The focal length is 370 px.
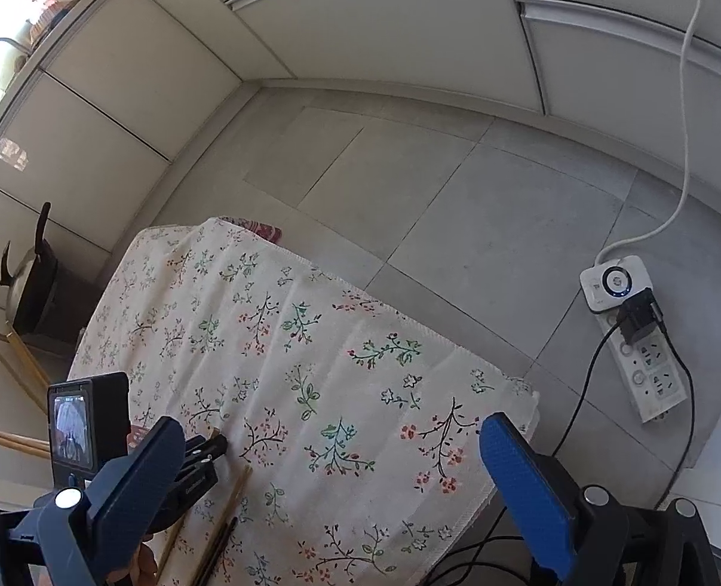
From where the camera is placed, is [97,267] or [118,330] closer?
[118,330]

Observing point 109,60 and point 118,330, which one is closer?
point 118,330

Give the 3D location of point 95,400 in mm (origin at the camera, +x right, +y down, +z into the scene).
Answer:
(-155, 61, 168)

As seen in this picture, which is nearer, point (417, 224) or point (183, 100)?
point (417, 224)

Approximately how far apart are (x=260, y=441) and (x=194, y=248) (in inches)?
11.57

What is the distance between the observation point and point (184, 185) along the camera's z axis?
1.213 m

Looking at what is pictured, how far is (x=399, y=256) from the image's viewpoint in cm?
62.3

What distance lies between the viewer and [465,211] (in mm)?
593

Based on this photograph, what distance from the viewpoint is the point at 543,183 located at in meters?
0.540

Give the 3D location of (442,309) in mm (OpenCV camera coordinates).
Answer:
(123, 24, 545)

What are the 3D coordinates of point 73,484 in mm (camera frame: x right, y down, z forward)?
(-177, 116, 153)

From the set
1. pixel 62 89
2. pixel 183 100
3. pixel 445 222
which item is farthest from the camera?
pixel 183 100

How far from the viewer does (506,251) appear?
20.84 inches

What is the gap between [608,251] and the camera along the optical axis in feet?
1.447

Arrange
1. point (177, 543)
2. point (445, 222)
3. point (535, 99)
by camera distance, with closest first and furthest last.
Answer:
point (177, 543) < point (535, 99) < point (445, 222)

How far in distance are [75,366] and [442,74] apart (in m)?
0.868

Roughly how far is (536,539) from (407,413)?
0.550 ft

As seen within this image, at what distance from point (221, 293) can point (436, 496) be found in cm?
29.8

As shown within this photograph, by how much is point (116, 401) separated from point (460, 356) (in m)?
0.233

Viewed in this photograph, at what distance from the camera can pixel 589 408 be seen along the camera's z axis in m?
0.386

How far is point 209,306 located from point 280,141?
2.470ft

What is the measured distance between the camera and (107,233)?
110.0 cm

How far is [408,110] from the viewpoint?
77.0 centimetres
